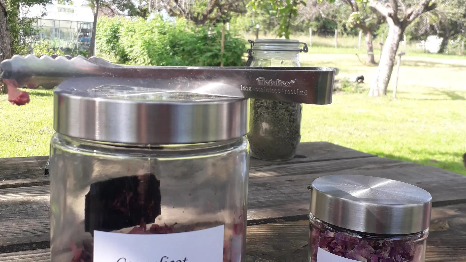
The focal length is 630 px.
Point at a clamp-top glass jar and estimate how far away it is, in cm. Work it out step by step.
Position in the image: (275, 113)
Opposite edges: (274, 159), (275, 39)
Size in pixels = sqrt((275 - 274)**2 + (159 - 39)**2) = 120 px
True size ~ 21.5 cm
Depth = focal length * true size / size in pixels = 630 * 21.5 / 120 = 112.9 cm
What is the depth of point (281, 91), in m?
0.817
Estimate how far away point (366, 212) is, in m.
0.837
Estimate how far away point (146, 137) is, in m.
0.806
